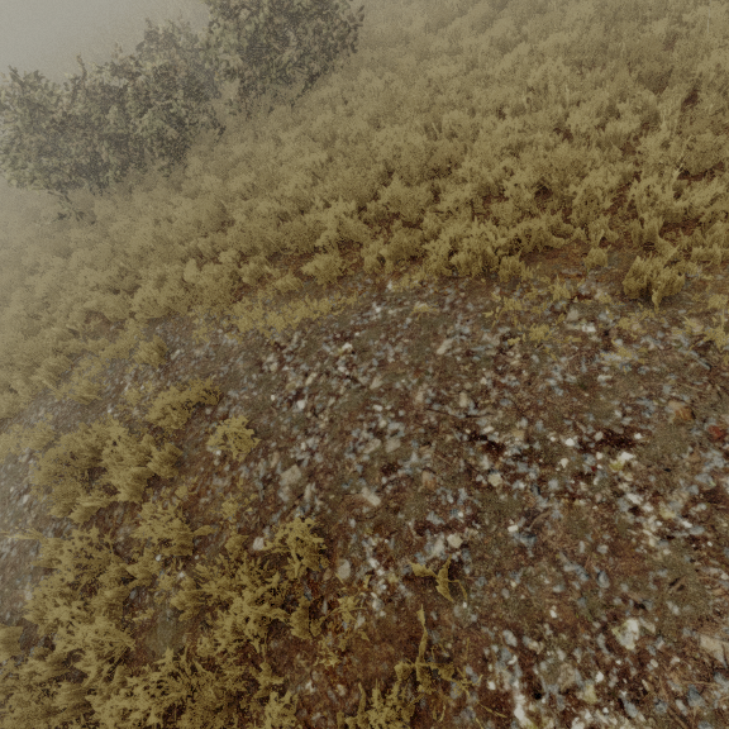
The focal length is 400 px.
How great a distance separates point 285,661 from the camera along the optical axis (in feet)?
13.0

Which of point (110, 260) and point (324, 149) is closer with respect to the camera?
point (324, 149)

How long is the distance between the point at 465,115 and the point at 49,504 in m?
9.35

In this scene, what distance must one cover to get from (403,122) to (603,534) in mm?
8135

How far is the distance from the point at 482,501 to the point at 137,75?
12232mm

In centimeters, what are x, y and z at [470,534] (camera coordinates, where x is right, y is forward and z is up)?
(102, 402, -166)

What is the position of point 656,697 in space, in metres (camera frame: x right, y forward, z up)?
(2.10, 3.05, -2.40)

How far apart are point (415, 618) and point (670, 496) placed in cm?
250

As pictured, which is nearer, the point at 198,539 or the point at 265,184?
the point at 198,539

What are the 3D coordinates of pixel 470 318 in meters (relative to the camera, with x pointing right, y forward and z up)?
(1.39, 5.40, 0.61)

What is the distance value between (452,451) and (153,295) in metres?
6.33

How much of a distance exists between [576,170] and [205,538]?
269 inches

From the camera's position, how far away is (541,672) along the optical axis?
332 cm

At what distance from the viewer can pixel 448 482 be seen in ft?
14.3

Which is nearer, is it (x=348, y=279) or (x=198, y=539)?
(x=198, y=539)

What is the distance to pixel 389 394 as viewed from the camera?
5.19 meters

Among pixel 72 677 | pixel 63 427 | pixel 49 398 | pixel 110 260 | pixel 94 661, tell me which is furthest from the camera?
pixel 110 260

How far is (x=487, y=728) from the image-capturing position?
3248 millimetres

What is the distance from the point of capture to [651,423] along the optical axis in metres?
4.02

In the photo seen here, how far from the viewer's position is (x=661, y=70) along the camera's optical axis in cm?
620

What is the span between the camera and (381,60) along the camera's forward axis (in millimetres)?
10587

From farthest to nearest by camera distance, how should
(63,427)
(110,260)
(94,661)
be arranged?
(110,260)
(63,427)
(94,661)

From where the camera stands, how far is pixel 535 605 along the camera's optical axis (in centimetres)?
356
